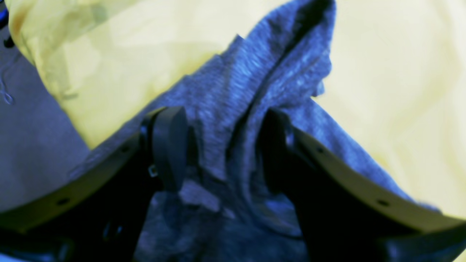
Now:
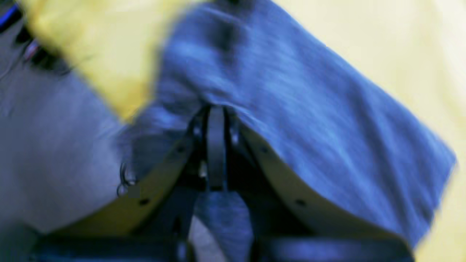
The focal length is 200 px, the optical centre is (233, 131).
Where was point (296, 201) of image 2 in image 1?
on the gripper
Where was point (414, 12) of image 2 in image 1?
[410, 47]
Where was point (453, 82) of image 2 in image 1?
[449, 131]
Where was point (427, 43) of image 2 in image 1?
[422, 84]
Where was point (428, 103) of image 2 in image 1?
[418, 154]
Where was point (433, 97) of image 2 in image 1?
[425, 147]
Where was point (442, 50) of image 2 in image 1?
[440, 93]
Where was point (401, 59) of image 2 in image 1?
[391, 101]
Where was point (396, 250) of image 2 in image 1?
on the gripper
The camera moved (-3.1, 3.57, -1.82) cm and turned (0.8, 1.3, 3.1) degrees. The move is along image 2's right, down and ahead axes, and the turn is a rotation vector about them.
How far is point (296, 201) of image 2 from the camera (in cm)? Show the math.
Match in image 1: it moves with the camera, so can't triangulate
Estimated depth ≈ 5.7 cm
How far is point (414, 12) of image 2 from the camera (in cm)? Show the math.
Match in image 1: (410, 47)
Lens distortion: small
Without the rotation = (410, 47) rotated by (-0.8, -1.3, -3.1) degrees = (396, 43)
Parallax in y = 43 − 12 = 31 px
Pixels from centre = 43 − 131 = -88 px
Depth = (focal length × move down − pixels from centre × move ahead) ÷ parallax = (200 × 3.57 − (-88) × (-1.82)) ÷ 31 = (714 − 160.16) ÷ 31 = 553.84 ÷ 31 = 17.9 cm
